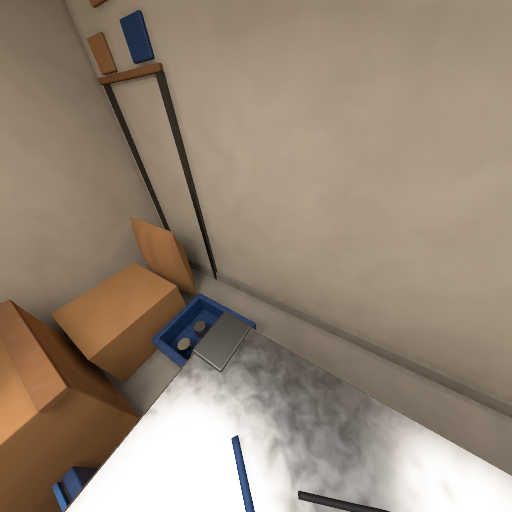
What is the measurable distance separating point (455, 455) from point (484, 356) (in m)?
0.95

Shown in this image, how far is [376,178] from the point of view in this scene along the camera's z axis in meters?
0.86

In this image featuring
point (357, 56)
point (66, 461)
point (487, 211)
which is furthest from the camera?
point (66, 461)

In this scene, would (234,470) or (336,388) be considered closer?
(234,470)

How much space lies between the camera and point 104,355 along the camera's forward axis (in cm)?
123.6

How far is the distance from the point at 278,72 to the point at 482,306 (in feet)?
4.90

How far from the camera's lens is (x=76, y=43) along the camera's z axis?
1.28 metres

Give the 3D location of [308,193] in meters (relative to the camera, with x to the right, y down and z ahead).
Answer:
(0.303, -0.361, 1.066)

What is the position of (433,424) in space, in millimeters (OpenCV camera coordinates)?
(1120, 1063, 1164)

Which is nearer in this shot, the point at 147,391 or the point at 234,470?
the point at 234,470

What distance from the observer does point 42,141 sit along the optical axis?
1286 mm

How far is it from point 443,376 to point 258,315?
1402 millimetres

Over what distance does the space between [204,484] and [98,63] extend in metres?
2.36

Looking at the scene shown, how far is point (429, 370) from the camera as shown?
129.8 cm

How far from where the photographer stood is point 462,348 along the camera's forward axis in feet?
3.63

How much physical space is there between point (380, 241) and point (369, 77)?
2.346 feet

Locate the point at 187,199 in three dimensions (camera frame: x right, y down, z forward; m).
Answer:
(-0.631, -0.520, 1.698)

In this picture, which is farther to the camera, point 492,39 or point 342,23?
point 342,23

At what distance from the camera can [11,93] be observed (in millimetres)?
1131

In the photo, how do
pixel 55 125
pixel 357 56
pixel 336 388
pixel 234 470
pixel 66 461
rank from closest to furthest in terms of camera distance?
pixel 234 470 → pixel 336 388 → pixel 357 56 → pixel 66 461 → pixel 55 125

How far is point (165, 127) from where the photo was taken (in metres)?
1.35

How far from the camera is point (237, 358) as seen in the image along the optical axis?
73.1 cm

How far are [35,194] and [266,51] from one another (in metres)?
1.78
